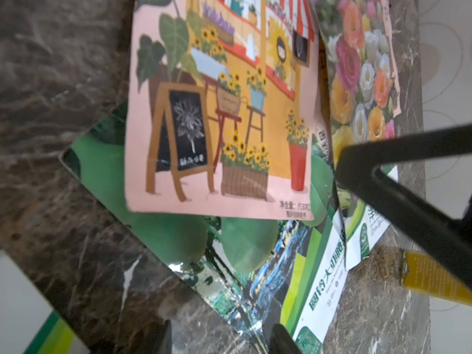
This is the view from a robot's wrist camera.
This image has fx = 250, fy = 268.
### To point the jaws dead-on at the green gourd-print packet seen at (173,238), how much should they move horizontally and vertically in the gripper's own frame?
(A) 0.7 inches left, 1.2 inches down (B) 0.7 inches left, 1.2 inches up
B

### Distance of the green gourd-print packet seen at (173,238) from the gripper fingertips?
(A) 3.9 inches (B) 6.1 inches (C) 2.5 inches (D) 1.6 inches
D

